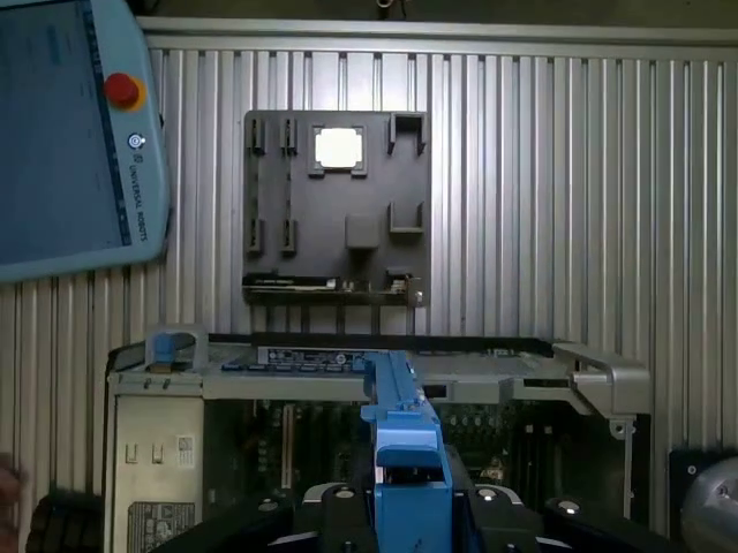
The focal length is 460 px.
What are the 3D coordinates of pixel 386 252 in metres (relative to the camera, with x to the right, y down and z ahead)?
(0.021, -0.032, 0.501)

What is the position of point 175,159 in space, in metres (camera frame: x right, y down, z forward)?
(-0.214, -0.136, 0.502)

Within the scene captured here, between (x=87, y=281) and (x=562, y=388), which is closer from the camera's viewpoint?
(x=562, y=388)

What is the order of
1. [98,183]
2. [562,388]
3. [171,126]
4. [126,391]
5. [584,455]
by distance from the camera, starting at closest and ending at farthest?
1. [126,391]
2. [562,388]
3. [584,455]
4. [98,183]
5. [171,126]

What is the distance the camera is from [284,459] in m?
0.476

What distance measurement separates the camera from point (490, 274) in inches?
20.01

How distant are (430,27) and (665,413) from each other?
51.6 centimetres

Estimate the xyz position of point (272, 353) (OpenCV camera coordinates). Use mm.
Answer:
(-102, 76, 487)

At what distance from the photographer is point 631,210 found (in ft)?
1.690

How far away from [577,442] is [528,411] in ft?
0.187

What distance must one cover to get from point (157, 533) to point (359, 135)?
0.410 meters

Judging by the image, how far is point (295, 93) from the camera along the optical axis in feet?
1.662

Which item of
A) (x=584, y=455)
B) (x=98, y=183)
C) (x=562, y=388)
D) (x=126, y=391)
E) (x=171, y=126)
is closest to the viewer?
(x=126, y=391)

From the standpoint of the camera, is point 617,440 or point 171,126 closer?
point 617,440

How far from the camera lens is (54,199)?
0.471 m

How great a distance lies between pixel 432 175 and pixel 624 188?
0.221 meters

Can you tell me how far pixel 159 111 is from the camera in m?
0.503

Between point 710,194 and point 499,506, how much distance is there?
22.73 inches

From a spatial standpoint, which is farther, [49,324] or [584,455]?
[49,324]

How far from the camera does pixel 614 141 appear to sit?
1.696ft

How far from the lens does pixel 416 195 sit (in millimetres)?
503

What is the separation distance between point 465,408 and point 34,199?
507 mm

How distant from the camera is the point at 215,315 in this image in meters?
0.500
